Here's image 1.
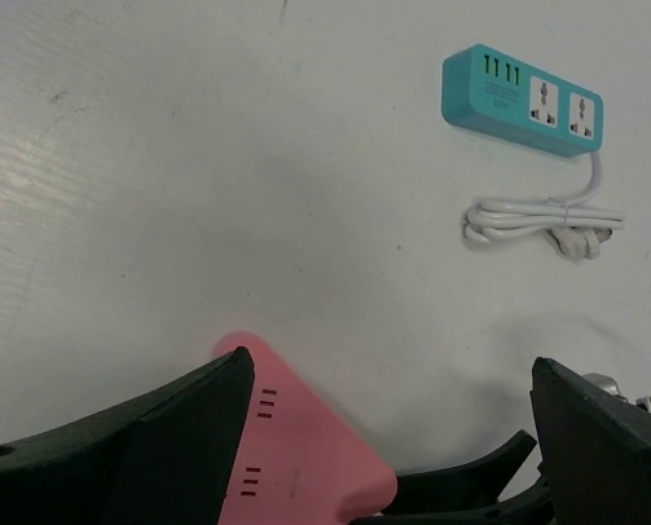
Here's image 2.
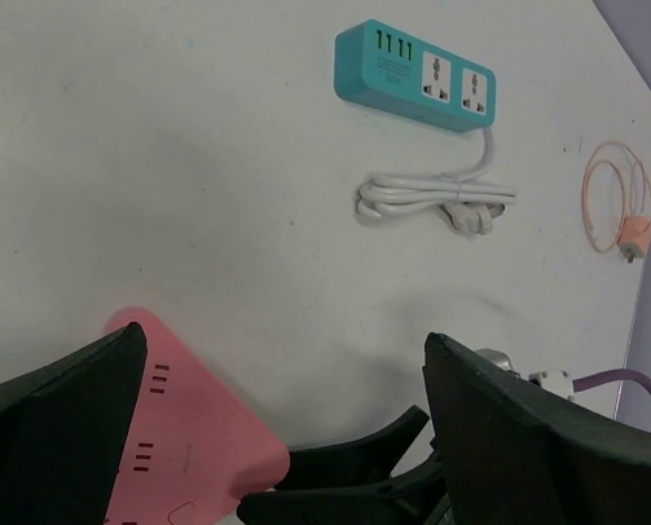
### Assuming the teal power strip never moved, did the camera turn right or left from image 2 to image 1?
left

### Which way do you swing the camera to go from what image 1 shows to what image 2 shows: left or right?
right

